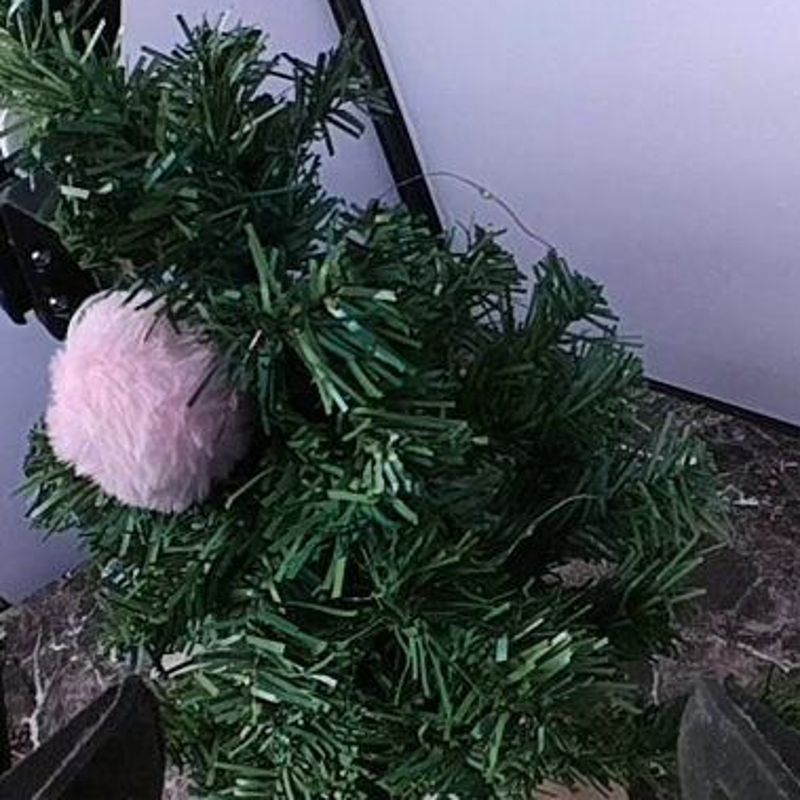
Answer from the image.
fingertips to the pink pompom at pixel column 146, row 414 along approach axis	78 mm
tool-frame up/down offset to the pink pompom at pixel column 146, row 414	7 mm up
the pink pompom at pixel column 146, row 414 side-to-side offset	65 mm to the left
